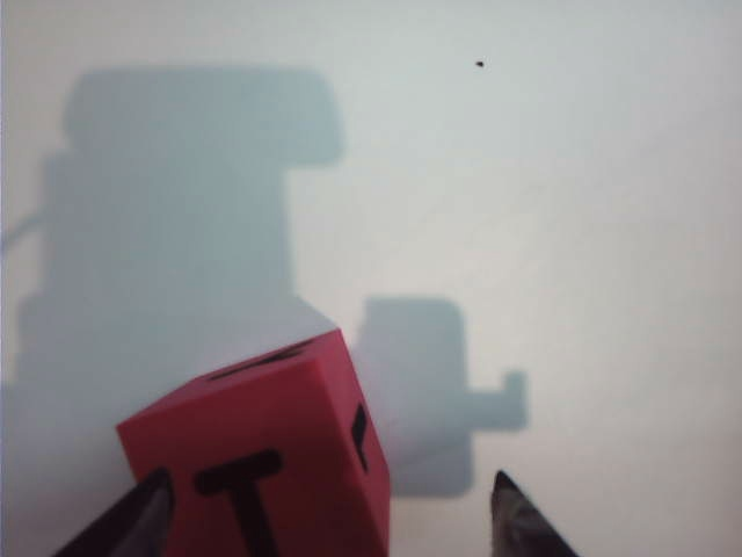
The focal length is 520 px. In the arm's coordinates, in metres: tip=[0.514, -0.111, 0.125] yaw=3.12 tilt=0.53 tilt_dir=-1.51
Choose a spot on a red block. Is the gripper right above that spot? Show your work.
Red block: at (267, 441)
Spot straight below the gripper: (344, 452)
Gap right in the picture ≈ -0.017 m
Gap up in the picture ≈ 0.003 m
Picture right, in the arm's axes = (cos(yaw), sin(yaw)) = (cos(3.12), sin(3.12)) = (-1.000, 0.022)
Picture up, in the arm's axes = (-sin(yaw), cos(yaw)) = (-0.022, -1.000)
Move = gap right · picture right + gap up · picture up = -0.017 · (-1.000, 0.022) + 0.003 · (-0.022, -1.000) = (0.017, -0.003) m
Goal = tip + move = (0.514, -0.111) + (0.017, -0.003) = (0.531, -0.114) m
Distance to move = √(0.017² + (-0.003)²) = 0.017 m
Lined up (within 0.02 m)? 0.017 < 0.02, so yes
